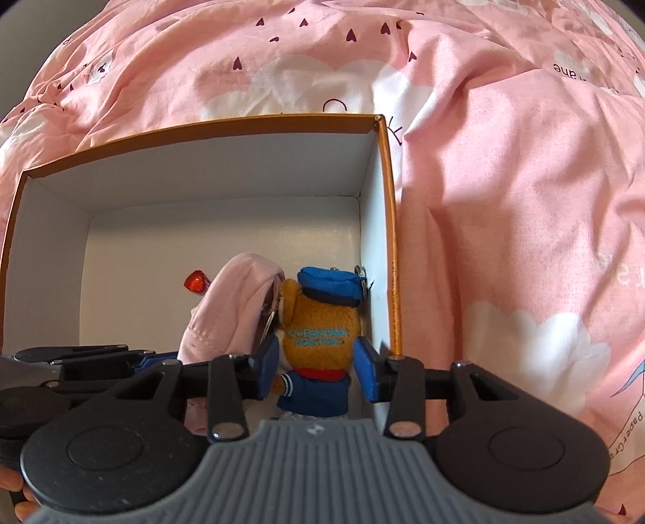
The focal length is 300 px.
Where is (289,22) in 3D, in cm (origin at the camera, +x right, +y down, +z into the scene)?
(-3.1, -27.7, 25.0)

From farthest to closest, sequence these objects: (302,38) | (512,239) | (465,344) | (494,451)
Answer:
(302,38)
(465,344)
(512,239)
(494,451)

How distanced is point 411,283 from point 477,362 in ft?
0.259

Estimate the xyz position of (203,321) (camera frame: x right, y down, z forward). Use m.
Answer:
(-0.065, 0.028, 0.163)

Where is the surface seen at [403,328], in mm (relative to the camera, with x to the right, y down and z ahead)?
(63, 41, 212)

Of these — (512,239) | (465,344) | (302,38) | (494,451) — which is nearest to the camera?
(494,451)

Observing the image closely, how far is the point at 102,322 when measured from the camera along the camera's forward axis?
9.80 inches

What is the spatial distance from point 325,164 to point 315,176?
0.066 ft

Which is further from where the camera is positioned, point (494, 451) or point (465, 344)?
point (465, 344)

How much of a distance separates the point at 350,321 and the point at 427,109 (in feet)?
0.623

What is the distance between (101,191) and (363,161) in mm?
230

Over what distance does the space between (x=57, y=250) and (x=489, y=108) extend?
0.418m

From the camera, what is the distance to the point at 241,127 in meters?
0.159

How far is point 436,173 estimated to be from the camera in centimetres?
23.6

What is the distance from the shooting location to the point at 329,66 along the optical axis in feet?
0.813

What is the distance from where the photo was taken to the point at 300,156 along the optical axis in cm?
19.4

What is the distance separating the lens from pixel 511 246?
180mm

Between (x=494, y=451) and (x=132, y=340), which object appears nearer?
(x=494, y=451)

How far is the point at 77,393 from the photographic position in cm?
9.4

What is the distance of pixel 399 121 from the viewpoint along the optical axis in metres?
0.240

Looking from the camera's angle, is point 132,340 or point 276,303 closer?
point 276,303

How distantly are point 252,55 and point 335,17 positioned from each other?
0.095m

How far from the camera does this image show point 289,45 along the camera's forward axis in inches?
9.28
